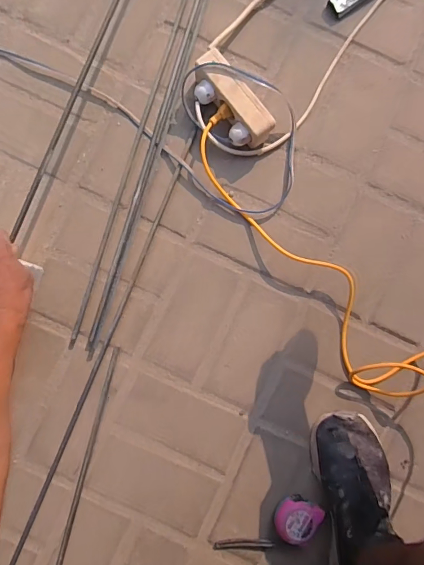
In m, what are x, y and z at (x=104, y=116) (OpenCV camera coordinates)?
(-0.179, -0.275, 0.681)

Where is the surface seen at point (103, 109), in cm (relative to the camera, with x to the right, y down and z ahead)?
(-18.0, -28.7, 68.1)

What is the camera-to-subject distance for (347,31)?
704 mm

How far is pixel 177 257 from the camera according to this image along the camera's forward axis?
0.677 meters

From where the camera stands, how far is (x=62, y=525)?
654 millimetres

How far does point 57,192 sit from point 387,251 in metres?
0.556

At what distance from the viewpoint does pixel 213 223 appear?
2.237 ft

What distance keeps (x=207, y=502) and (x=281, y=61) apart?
0.741 metres

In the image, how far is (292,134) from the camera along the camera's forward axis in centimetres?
68.3

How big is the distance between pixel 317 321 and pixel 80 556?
527mm

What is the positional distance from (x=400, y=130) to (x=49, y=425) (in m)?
0.756

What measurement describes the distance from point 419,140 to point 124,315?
57.2 centimetres

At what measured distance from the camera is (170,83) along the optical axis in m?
0.689

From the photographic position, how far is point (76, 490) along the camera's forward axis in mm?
652

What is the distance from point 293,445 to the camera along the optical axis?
26.49 inches

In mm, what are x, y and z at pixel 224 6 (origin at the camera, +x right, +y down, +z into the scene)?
(21, -466, 696)

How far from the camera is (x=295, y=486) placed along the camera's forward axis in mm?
666

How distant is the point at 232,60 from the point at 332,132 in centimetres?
20.8
